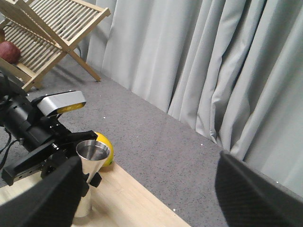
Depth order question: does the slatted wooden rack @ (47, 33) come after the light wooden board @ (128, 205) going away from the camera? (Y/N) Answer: Y
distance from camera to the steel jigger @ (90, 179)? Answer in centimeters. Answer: 33.8
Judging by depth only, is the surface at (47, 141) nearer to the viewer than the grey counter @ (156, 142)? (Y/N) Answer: Y
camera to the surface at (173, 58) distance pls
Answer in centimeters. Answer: 75.2
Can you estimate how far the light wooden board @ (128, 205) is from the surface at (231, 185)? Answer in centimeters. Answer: 36.4
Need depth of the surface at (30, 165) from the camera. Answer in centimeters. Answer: 31.9
